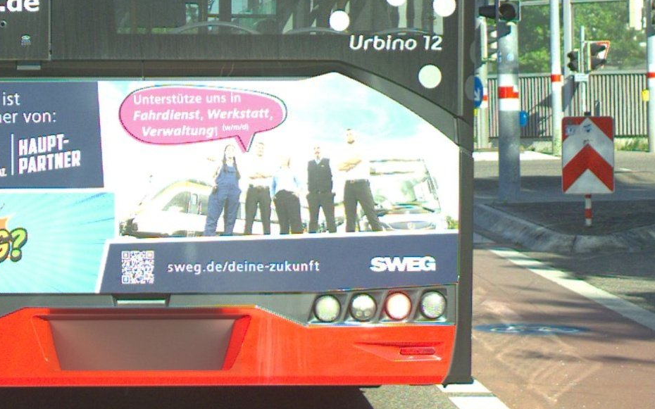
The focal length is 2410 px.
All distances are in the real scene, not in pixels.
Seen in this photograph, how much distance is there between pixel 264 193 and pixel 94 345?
864mm

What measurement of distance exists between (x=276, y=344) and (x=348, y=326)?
0.92ft

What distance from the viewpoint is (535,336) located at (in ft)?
50.2

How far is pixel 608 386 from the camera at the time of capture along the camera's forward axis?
12870 millimetres

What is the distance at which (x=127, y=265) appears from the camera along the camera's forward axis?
29.6 feet

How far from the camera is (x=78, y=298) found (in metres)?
9.04

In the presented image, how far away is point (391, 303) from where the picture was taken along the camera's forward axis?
30.2 feet

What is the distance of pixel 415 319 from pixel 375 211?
0.44 metres

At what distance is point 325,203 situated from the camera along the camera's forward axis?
910 centimetres

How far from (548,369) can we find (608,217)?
34.2 feet

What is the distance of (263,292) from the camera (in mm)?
9052

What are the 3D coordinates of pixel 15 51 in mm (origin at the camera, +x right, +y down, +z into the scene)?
(-1166, -572, 8986)

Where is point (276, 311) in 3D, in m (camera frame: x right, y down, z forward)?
(-0.19, 0.40, 9.11)

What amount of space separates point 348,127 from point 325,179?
0.70 feet

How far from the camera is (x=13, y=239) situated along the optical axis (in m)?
9.02

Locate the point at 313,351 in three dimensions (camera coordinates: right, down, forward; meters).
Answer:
(-0.05, 0.55, 9.12)

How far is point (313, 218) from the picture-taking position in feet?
29.8

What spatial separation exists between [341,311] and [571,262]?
12.7m
